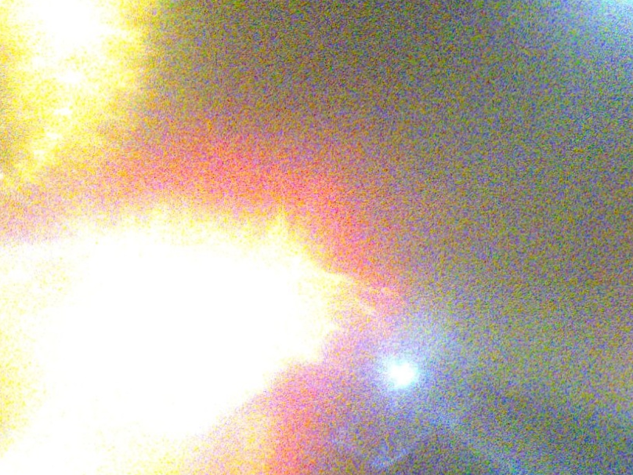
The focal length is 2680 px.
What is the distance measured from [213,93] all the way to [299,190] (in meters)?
28.3

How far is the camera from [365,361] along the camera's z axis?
29.4 m

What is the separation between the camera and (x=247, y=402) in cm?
2943

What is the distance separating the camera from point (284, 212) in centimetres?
2956

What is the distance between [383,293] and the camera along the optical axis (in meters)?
29.3

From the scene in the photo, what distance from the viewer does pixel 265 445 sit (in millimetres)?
29345

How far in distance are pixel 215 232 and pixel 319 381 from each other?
199 cm

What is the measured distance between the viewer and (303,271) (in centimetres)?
2962

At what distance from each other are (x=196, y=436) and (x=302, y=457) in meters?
1.20

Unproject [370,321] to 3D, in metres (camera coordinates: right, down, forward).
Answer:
(0.60, 0.92, 29.45)

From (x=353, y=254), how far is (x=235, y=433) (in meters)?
2.34

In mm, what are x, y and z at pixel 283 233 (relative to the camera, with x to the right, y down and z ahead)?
(-361, -50, 29411)

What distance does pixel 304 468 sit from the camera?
2942 cm

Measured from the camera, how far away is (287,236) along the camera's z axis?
2934 cm

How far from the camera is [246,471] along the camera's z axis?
1157 inches

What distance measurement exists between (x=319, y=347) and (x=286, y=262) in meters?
0.99

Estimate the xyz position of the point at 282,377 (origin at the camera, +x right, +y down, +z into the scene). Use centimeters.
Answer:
(-37, 152, 2938)

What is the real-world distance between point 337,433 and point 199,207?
289 cm
